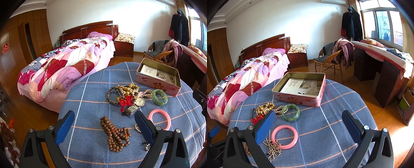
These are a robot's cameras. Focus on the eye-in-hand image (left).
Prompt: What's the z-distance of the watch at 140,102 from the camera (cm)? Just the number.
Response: 22

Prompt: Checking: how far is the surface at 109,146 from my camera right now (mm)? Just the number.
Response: 137

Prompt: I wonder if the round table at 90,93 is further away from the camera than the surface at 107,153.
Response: yes

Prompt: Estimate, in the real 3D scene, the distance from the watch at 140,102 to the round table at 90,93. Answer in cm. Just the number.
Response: 17

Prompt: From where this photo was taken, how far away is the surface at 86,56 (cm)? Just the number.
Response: 75

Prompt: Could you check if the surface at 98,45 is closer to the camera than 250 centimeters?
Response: yes

